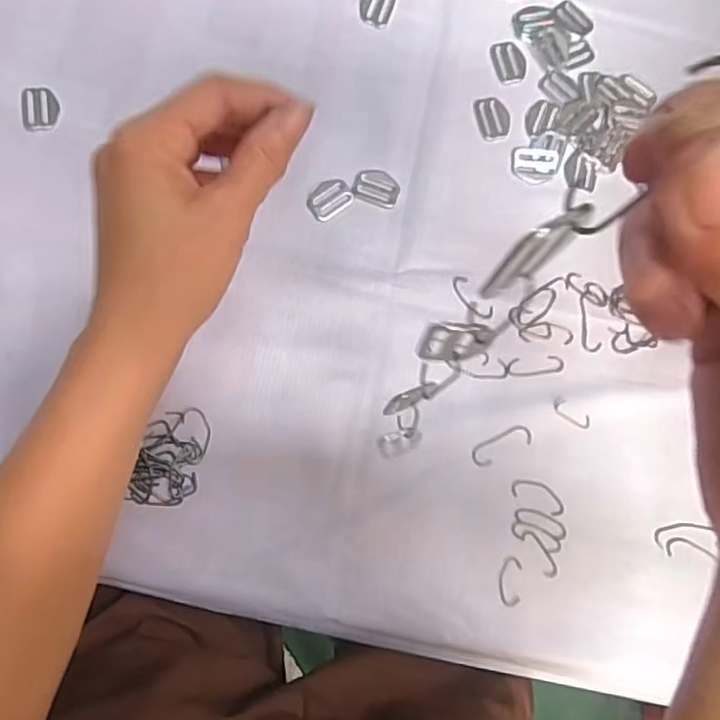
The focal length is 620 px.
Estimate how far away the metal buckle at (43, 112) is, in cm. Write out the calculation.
Opposite edges: (41, 86), (41, 131)
Real span ≈ 3.1 cm
Span in pixels = 131 - 86 = 45 px
Depth = focal length * real span / span in pixels = 620 * 3.1 / 45 = 42.7 cm
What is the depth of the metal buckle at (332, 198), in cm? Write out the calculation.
Opposite edges: (310, 212), (347, 184)
Real span ≈ 3.3 cm
Span in pixels = sqrt((347 - 310)^2 + (212 - 184)^2) = 46 px
Depth = focal length * real span / span in pixels = 620 * 3.3 / 46 = 44.5 cm
